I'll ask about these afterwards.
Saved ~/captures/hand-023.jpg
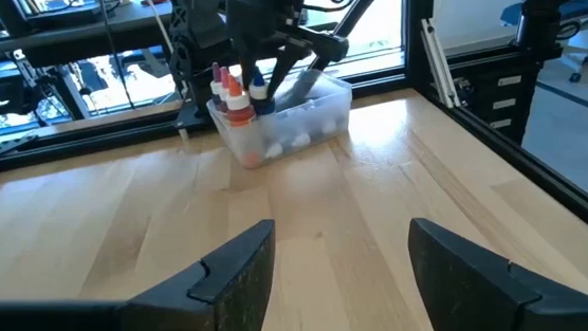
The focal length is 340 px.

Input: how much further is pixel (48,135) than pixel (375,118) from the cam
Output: approx. 0.086m
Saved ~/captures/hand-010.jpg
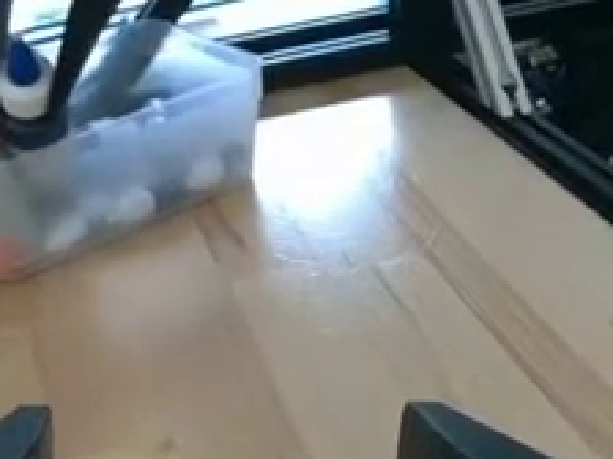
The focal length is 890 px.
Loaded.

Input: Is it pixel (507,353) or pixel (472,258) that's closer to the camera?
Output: pixel (507,353)
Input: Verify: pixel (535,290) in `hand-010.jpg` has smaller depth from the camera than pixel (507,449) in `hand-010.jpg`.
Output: no
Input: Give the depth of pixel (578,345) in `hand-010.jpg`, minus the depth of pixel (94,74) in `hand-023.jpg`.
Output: -1.395m
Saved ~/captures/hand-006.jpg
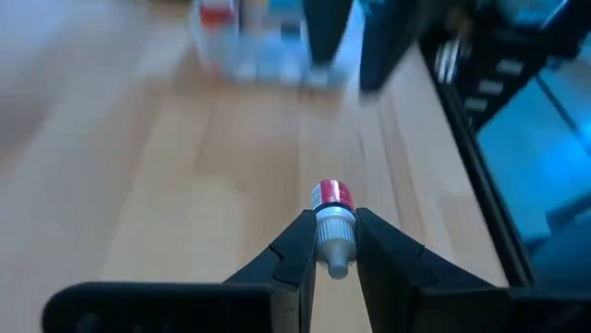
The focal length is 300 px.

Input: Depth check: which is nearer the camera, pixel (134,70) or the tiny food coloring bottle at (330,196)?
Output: the tiny food coloring bottle at (330,196)
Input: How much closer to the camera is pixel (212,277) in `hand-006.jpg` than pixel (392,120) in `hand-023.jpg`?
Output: 0.295m
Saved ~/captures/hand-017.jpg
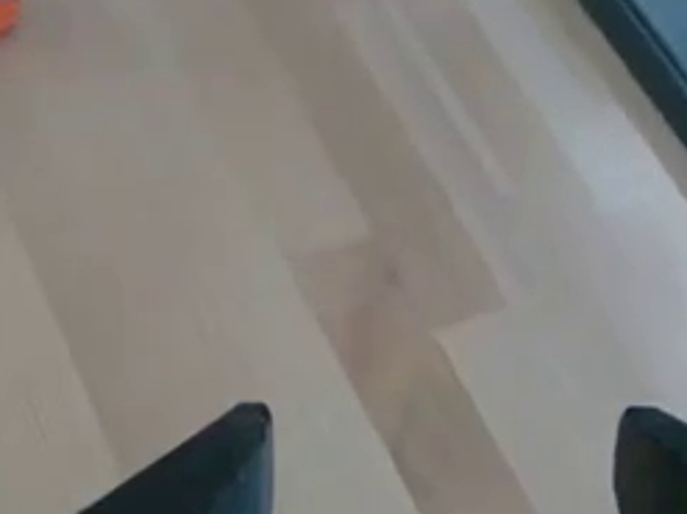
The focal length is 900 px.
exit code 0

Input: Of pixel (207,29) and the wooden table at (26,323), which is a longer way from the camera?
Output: pixel (207,29)
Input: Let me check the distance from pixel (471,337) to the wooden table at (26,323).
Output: approx. 0.173m
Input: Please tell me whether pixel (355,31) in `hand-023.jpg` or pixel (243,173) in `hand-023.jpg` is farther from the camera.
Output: pixel (355,31) in `hand-023.jpg`
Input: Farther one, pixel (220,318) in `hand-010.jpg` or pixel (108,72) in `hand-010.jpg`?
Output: pixel (108,72) in `hand-010.jpg`
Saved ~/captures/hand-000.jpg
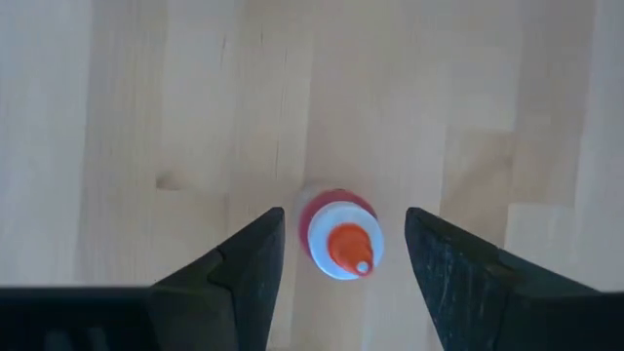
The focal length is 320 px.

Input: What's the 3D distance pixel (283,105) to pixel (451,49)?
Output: approx. 0.116m
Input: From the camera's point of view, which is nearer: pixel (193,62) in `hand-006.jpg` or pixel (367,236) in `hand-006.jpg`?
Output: pixel (367,236) in `hand-006.jpg`
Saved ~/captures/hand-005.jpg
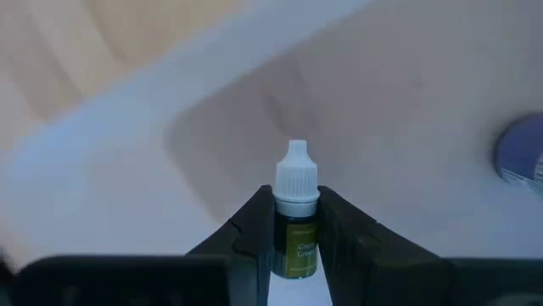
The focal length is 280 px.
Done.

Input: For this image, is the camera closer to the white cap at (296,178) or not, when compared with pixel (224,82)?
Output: yes
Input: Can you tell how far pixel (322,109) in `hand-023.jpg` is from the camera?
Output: approx. 0.451m
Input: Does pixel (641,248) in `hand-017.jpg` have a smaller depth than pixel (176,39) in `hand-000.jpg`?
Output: no
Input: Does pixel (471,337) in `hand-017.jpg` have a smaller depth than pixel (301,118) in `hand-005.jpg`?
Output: no
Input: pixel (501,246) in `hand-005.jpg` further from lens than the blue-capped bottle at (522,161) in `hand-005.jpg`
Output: yes
